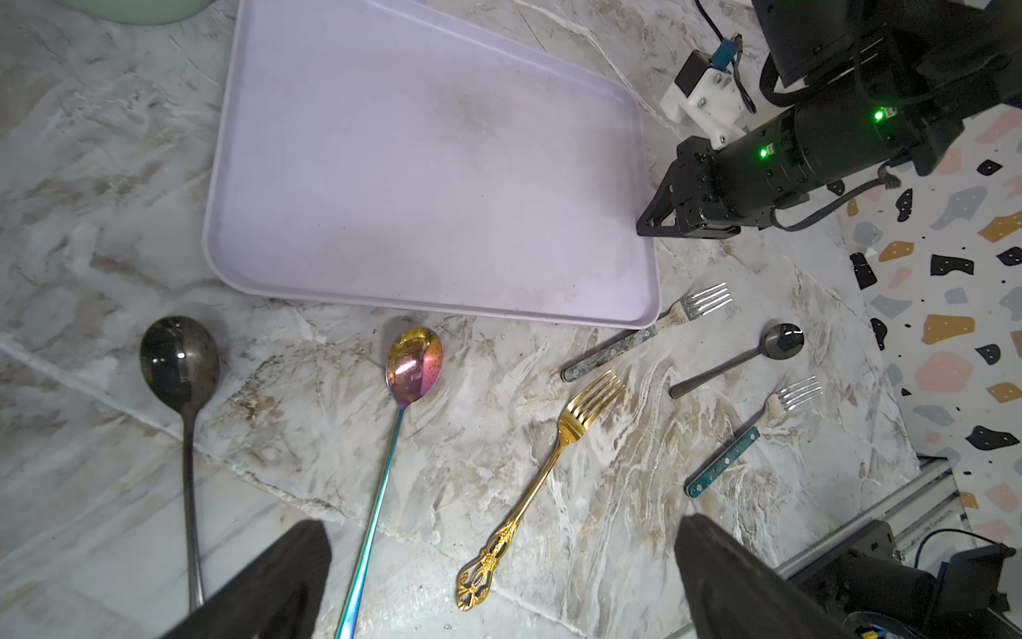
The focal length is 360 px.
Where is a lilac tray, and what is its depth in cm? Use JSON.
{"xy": [431, 166], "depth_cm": 30.6}
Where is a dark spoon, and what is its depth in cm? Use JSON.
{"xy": [178, 354], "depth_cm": 20.5}
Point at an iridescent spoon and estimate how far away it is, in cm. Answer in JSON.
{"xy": [415, 359], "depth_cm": 25.0}
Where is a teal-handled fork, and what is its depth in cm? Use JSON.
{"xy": [757, 431], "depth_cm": 38.6}
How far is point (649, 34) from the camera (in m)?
0.463
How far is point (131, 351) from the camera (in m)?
0.214
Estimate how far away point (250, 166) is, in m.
0.254
